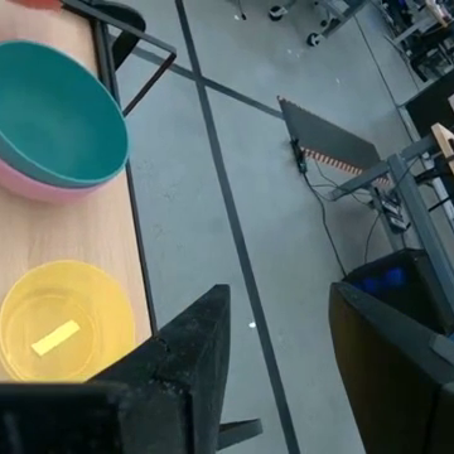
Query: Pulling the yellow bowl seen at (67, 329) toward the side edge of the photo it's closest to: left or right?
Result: left
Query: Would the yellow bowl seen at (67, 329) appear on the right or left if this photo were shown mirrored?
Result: right
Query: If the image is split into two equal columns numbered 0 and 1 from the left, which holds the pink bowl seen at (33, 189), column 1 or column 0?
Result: column 0
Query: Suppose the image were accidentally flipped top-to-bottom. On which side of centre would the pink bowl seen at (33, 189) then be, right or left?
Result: left
